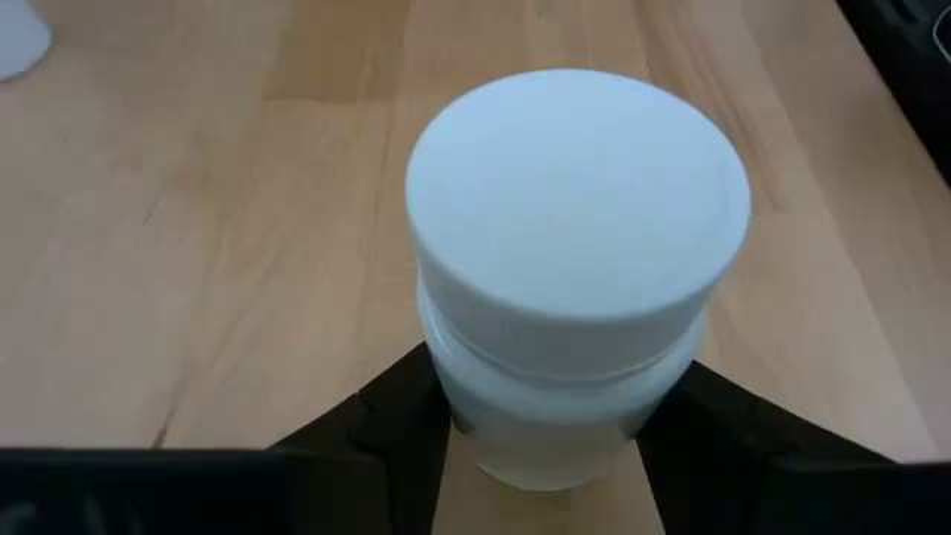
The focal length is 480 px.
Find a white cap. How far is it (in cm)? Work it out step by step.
Location: (580, 187)
Edge pixels: (412, 225), (748, 225)
Span in the image = 748 - 412 = 336 px
Physical span: about 3.5 cm
Distance = focal length * physical span / span in the image = 480 * 3.5 / 336 = 5.0 cm
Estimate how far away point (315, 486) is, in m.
0.042
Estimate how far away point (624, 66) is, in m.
0.184
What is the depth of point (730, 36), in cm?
19.7
